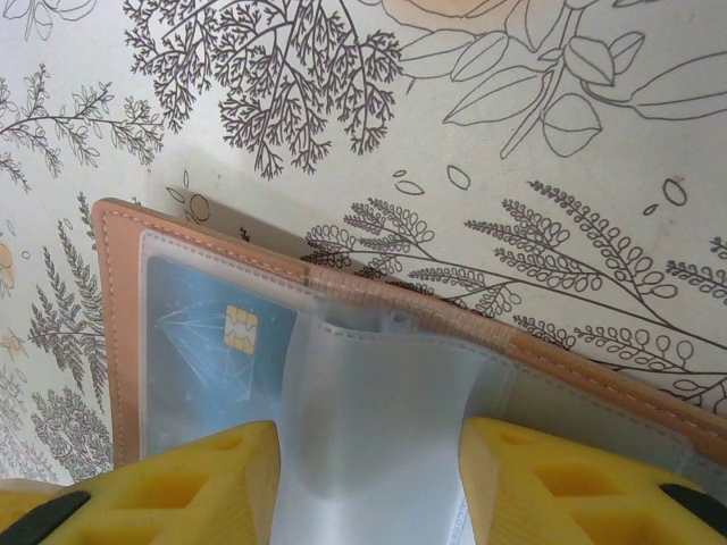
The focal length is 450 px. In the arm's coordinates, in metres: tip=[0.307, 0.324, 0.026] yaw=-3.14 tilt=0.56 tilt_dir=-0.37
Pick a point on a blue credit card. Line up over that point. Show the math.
Blue credit card: at (218, 340)
Going straight down, the gripper lands at: (384, 428)
Gap right in the image ≈ -0.042 m
Gap up in the image ≈ 0.015 m
Image right, in the arm's axes = (cos(yaw), sin(yaw)) = (cos(-3.14), sin(-3.14)) = (-1.000, -0.002)
Image up, in the arm's axes = (-sin(yaw), cos(yaw)) = (0.002, -1.000)
Move = gap right * image right + gap up * image up = -0.042 * (-1.000, -0.002) + 0.015 * (0.002, -1.000) = (0.042, -0.015) m
New position = tip + move = (0.307, 0.324) + (0.042, -0.015) = (0.349, 0.309) m
Distance to move = sqrt(0.042^2 + (-0.015)^2) = 0.045 m
Lined up before moving (within 0.02 m)? 0.045 >= 0.02, so no
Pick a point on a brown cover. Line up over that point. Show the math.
Brown cover: at (119, 221)
Going straight down, the gripper lands at: (384, 428)
Gap right in the image ≈ -0.065 m
Gap up in the image ≈ 0.044 m
Image right, in the arm's axes = (cos(yaw), sin(yaw)) = (cos(-3.14), sin(-3.14)) = (-1.000, -0.002)
Image up, in the arm's axes = (-sin(yaw), cos(yaw)) = (0.002, -1.000)
Move = gap right * image right + gap up * image up = -0.065 * (-1.000, -0.002) + 0.044 * (0.002, -1.000) = (0.065, -0.044) m
New position = tip + move = (0.307, 0.324) + (0.065, -0.044) = (0.372, 0.280) m
Distance to move = sqrt(0.065^2 + (-0.044)^2) = 0.078 m
Lined up before moving (within 0.02 m)? 0.078 >= 0.02, so no
